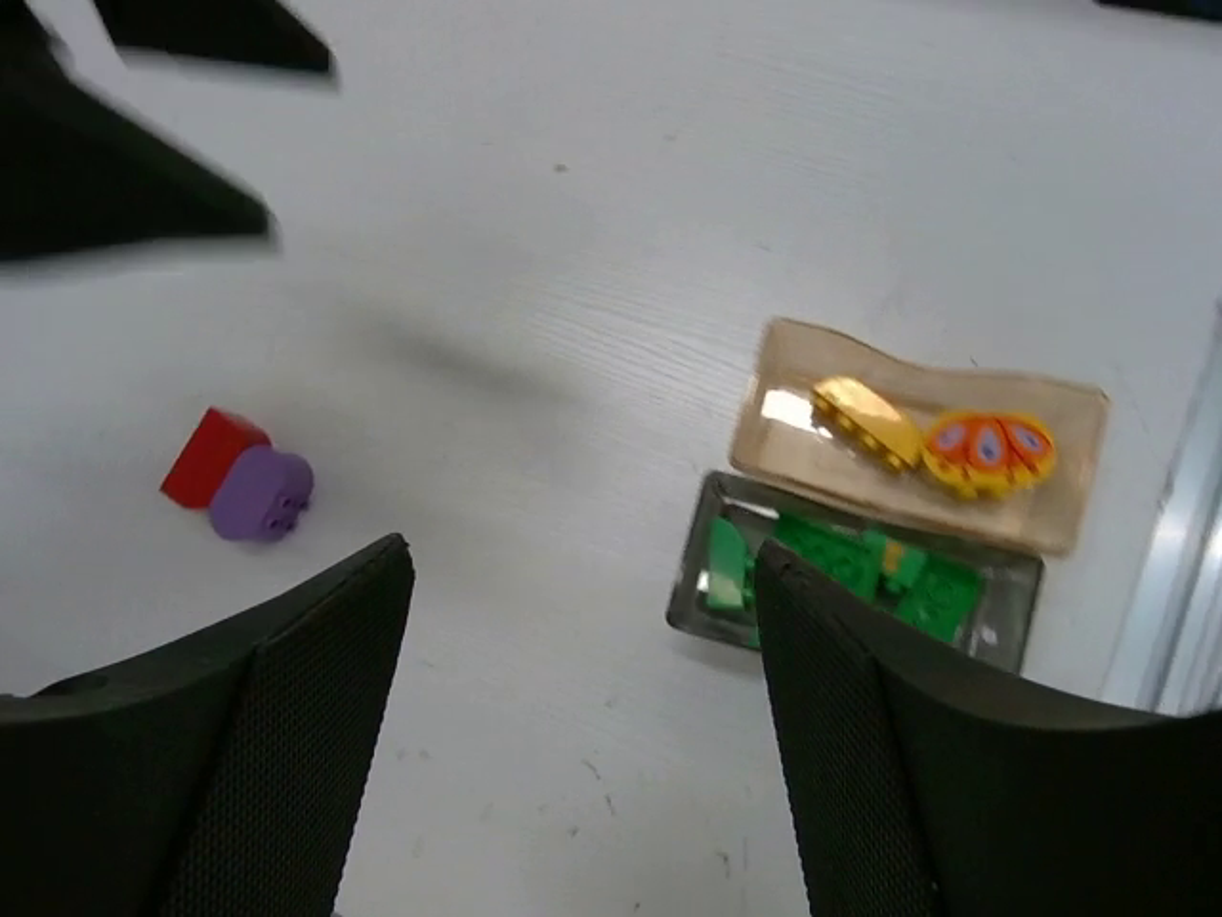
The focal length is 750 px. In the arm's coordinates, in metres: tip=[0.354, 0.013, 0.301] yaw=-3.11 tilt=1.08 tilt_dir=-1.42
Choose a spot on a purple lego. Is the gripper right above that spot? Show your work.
Purple lego: at (260, 497)
Going straight down, the gripper lands at: (696, 588)
Gap right in the picture ≈ -0.270 m
Gap up in the picture ≈ 0.054 m
Picture right, in the arm's axes = (cos(yaw), sin(yaw)) = (cos(-3.11), sin(-3.11)) = (-1.000, -0.032)
Picture up, in the arm's axes = (-sin(yaw), cos(yaw)) = (0.032, -1.000)
Move = gap right × picture right + gap up × picture up = -0.270 × (-1.000, -0.032) + 0.054 × (0.032, -1.000) = (0.272, -0.045) m
Target = tip + move = (0.354, 0.013) + (0.272, -0.045) = (0.626, -0.032) m
Distance to move = √(0.272² + (-0.045)²) = 0.276 m
Lined up (within 0.02 m)? 0.276 ≥ 0.02, so no
